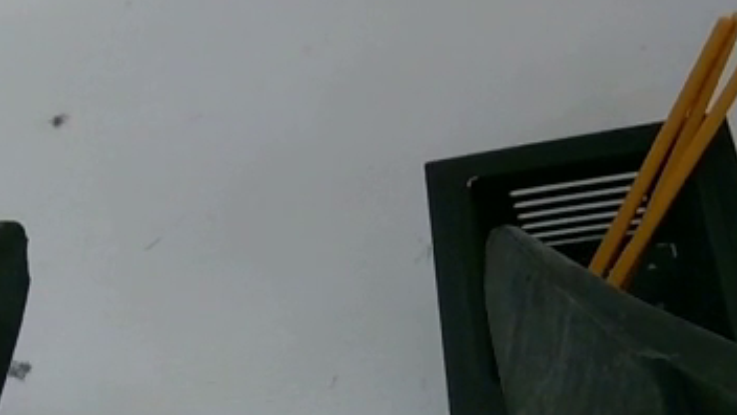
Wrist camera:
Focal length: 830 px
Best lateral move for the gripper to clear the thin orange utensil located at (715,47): left.
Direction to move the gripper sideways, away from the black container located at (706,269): left.
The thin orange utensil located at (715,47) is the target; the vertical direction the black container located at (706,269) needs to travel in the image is up.
